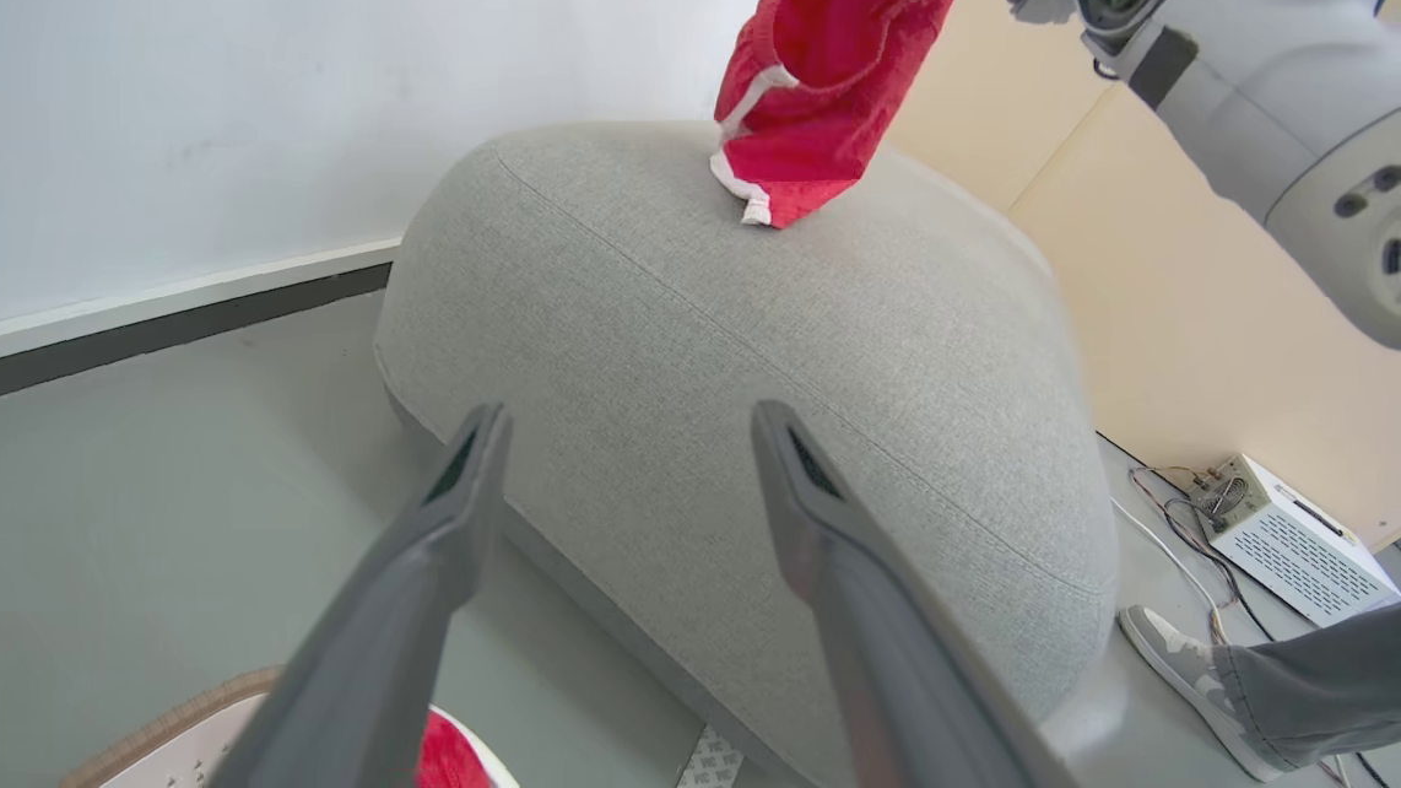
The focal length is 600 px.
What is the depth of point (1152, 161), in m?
1.315
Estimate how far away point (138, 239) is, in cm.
49.6
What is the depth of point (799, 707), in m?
0.395
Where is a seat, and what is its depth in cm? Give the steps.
Location: (688, 397)
Opposite edges: (459, 163), (1104, 648)
Size in pixels = √((1104 - 459)² + (648 - 163)²) = 807 px
Actual size ≈ 52.8 cm
Depth = focal length · actual size / size in pixels = 600 · 52.8 / 807 = 39.3 cm
